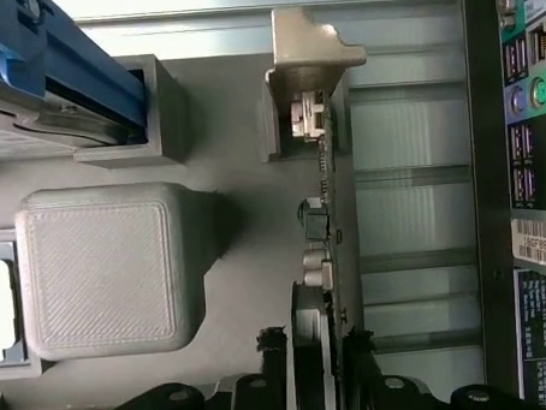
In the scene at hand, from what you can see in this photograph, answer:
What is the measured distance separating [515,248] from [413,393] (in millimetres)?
130

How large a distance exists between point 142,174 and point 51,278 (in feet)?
0.465

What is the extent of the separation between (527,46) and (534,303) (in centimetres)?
11.0

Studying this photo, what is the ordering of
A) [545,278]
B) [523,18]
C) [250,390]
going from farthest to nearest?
[545,278] → [523,18] → [250,390]

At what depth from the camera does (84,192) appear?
0.255ft

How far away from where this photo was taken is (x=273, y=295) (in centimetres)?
21.9

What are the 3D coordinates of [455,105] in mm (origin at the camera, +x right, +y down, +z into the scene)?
(85, -47, 219)

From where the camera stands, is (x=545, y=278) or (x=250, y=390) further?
(x=545, y=278)

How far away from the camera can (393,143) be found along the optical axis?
221mm

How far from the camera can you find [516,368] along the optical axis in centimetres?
20.8

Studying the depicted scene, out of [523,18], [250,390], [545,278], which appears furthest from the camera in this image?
[545,278]

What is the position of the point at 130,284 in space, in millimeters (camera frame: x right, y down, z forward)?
(-23, 13, 77)

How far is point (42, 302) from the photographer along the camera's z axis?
77 millimetres

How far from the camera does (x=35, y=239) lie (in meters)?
0.077

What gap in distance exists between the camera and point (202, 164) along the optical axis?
8.56 inches

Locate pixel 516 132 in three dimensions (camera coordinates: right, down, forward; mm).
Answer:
(102, -30, 195)

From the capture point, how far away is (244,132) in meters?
0.217

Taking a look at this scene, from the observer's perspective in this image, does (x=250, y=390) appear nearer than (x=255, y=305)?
Yes

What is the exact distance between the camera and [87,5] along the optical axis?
22.1cm

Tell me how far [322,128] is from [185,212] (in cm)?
7.2

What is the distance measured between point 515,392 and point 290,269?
116mm

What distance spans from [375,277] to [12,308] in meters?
0.161

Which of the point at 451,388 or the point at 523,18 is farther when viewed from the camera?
the point at 451,388
